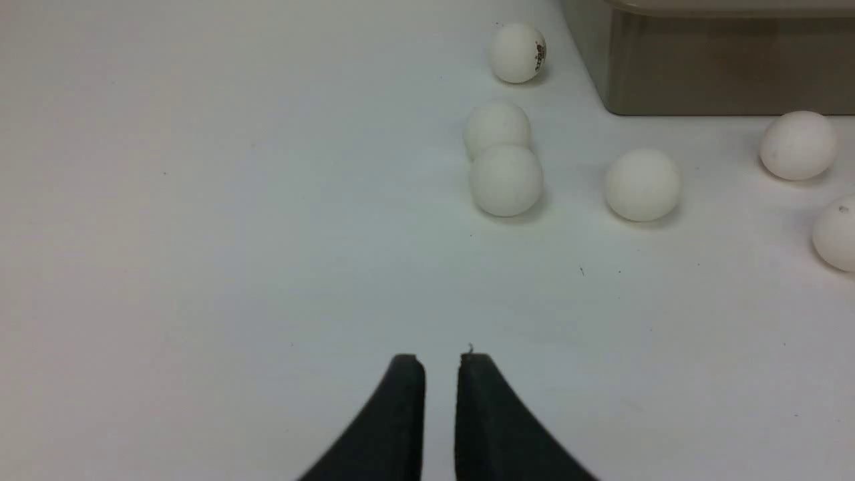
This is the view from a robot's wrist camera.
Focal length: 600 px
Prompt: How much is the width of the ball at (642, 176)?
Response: The real-world width of the ball at (642, 176) is close to 4 cm.

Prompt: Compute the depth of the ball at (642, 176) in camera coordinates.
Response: Looking through the camera, the ball at (642, 176) is about 32 cm away.

